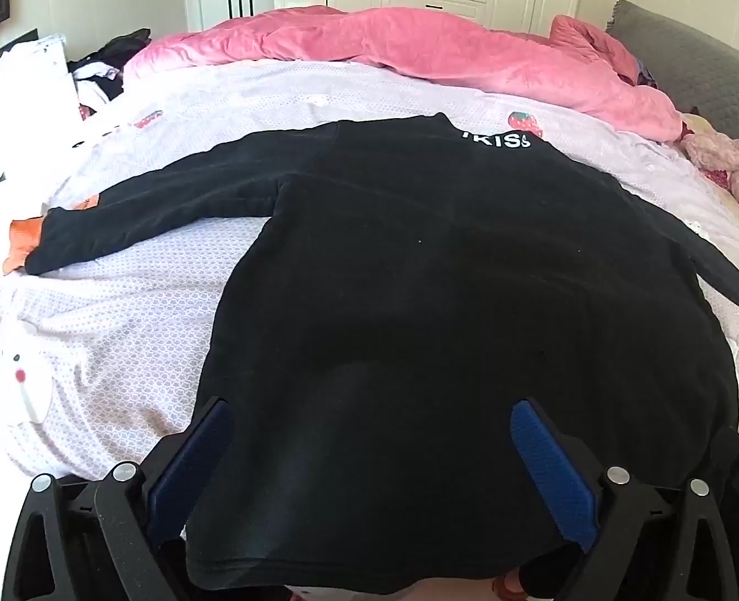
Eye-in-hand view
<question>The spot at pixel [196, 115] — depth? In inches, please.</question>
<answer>Depth: 15.5 in.</answer>
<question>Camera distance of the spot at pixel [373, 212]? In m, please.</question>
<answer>I'd estimate 0.253 m.</answer>
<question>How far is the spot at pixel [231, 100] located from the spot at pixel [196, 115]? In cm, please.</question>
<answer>Looks like 6.0 cm.</answer>
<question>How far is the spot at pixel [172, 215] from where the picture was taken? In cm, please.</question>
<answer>That's 23.6 cm.</answer>
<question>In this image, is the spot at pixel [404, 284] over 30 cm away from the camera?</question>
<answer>No</answer>
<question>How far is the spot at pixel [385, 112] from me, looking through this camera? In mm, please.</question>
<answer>Roughly 405 mm.</answer>
